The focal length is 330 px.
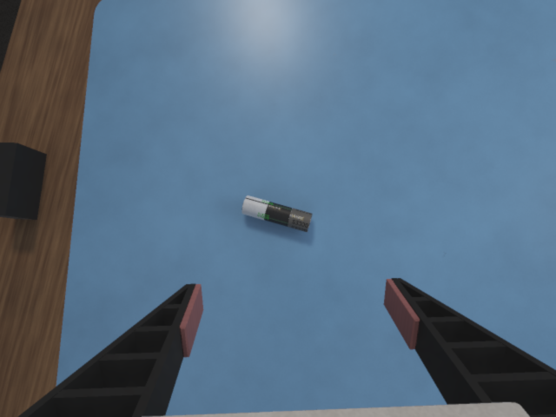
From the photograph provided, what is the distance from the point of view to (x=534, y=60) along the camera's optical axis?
24.6 cm

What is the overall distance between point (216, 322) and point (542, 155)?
26.5 cm

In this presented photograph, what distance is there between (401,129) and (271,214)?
0.387ft

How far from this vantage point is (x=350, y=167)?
247mm

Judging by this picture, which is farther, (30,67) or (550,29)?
(30,67)

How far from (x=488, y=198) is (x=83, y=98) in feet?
1.08

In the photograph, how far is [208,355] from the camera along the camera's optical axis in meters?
0.24

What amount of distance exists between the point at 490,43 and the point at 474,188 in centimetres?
11.5

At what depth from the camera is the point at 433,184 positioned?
24.0cm

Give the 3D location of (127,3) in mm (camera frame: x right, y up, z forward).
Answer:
(-131, 179, 285)

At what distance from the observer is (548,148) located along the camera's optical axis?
23.6cm

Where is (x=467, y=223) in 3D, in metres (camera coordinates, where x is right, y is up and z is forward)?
(0.136, -0.011, 0.234)

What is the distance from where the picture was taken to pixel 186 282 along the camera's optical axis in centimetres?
24.6

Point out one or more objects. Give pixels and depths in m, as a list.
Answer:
- block (20, 181): 0.250 m
- battery (276, 213): 0.233 m

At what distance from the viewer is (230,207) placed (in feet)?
0.82

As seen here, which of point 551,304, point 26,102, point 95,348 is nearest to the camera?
point 551,304

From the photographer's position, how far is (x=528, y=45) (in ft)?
0.81
